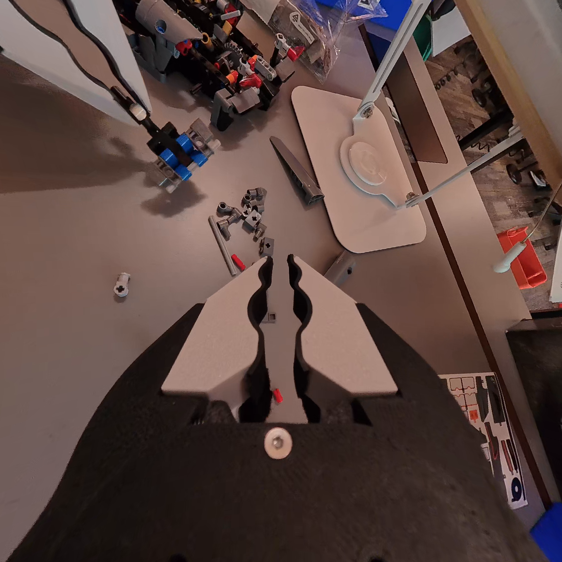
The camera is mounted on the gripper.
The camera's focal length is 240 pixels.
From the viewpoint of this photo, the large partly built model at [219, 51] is 9.1 in away.
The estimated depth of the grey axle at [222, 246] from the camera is 8.0 in.
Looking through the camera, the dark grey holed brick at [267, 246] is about 8.7 in away.
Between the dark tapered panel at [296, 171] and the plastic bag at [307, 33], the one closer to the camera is the dark tapered panel.
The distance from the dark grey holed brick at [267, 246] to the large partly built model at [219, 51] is 7.8 in.
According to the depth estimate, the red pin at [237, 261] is 8.1 in from the camera.
